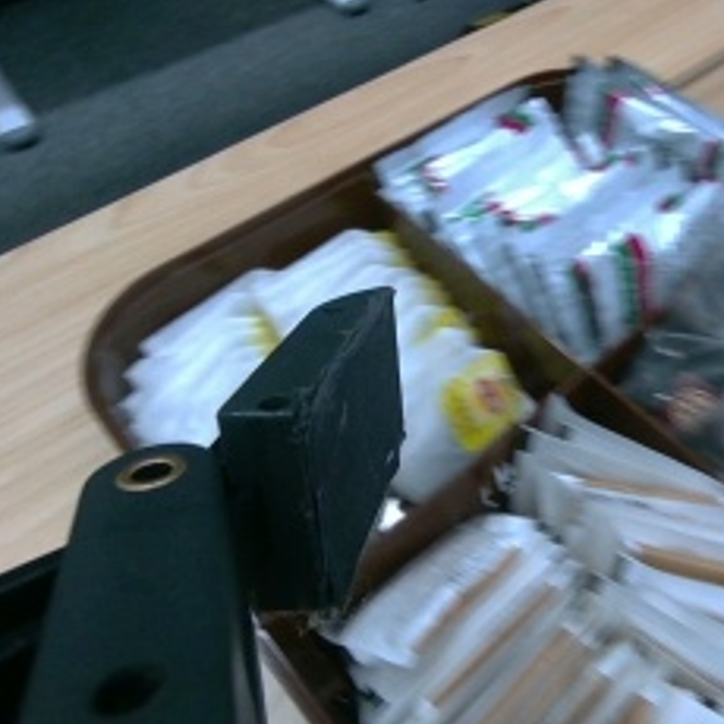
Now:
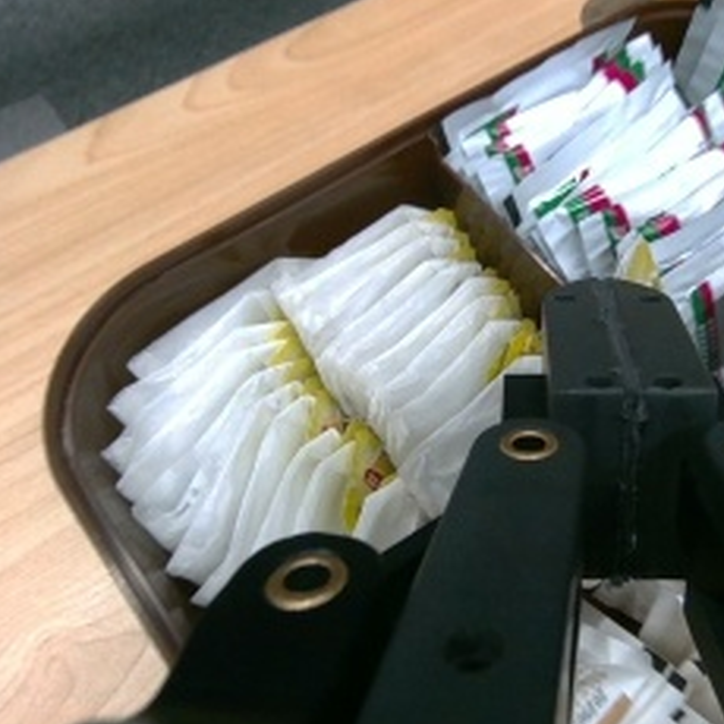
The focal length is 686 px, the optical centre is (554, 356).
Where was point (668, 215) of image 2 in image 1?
[549, 215]
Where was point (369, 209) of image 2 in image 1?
[325, 233]
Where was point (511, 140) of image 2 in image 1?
[429, 174]
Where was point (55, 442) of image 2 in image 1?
[88, 384]
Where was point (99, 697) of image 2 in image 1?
hidden
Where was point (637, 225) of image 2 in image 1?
[525, 223]
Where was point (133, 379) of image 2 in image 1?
[143, 355]
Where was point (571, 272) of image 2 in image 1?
[479, 263]
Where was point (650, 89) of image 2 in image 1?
[535, 133]
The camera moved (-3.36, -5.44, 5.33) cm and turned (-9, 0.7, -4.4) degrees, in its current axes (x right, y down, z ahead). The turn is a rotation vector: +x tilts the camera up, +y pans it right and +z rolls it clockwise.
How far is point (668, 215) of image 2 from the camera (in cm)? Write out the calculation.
Same point in image 1: (549, 215)
Lens distortion: small
Corrected for the turn = (549, 215) rotated by (9, -0.7, 4.4) degrees = (556, 98)
Disparity in y = 98 - 215 = -117 px
Pixels from centre = 98 - 356 = -258 px
Depth = (focal length * move down - pixels from centre * move ahead) / disparity = (686 * (-5.44) - (-258) * 5.33) / (-117) = (-3731.84 - (-1375.14)) / (-117) = -2356.7 / (-117) = 20.1 cm
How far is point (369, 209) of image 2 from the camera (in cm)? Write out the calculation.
Same point in image 1: (325, 233)
Lens distortion: small
Corrected for the turn = (325, 233) rotated by (9, -0.7, 4.4) degrees = (320, 98)
Disparity in y = 98 - 209 = -111 px
Pixels from centre = 98 - 356 = -258 px
Depth = (focal length * move down - pixels from centre * move ahead) / disparity = (686 * (-5.44) - (-258) * 5.33) / (-111) = (-3731.84 - (-1375.14)) / (-111) = -2356.7 / (-111) = 21.2 cm
